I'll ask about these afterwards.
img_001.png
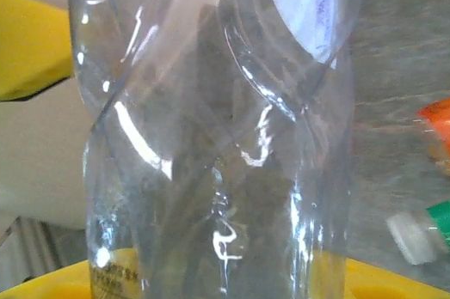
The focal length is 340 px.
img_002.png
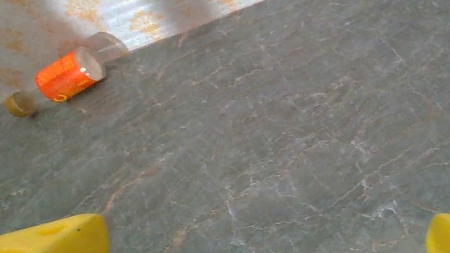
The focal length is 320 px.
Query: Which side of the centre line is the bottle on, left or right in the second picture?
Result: left
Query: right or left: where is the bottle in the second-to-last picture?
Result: right
